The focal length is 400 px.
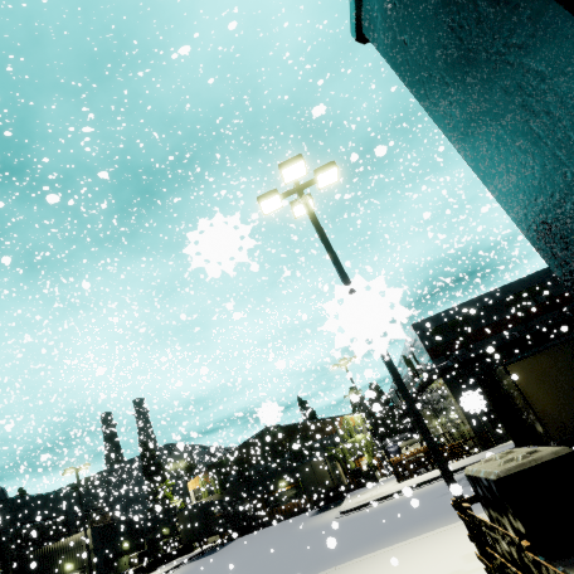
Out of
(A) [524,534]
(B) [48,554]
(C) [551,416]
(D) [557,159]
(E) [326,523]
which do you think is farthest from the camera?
(B) [48,554]

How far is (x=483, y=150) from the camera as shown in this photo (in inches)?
79.9

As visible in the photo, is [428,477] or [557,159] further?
[428,477]

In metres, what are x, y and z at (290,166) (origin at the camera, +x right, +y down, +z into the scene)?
(0.01, -3.15, 10.86)

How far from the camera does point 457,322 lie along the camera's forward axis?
35729mm

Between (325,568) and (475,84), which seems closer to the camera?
(475,84)

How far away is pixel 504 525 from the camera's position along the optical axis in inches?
231

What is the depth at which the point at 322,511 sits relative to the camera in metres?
34.4

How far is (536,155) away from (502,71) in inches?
13.9

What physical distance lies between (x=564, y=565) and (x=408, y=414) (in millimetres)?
63671

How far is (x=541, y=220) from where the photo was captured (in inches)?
73.0

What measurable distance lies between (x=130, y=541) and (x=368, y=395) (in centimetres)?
3847

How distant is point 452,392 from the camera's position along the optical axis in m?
33.5

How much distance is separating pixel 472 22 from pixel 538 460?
17.4 feet

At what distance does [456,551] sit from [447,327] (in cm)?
2812

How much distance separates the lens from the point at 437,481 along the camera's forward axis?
25546mm

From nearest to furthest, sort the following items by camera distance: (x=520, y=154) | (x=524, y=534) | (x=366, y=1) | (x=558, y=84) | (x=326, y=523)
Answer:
(x=558, y=84) < (x=520, y=154) < (x=366, y=1) < (x=524, y=534) < (x=326, y=523)

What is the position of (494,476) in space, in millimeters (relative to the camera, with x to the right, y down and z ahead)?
(2603, 2440, 5355)

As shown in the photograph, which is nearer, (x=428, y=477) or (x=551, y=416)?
(x=551, y=416)

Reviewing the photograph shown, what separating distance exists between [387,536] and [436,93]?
1683 cm

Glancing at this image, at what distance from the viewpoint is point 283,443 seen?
166 ft

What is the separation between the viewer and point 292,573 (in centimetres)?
1481

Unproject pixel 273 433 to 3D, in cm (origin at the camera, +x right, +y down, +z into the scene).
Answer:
(-201, 1903, 5131)
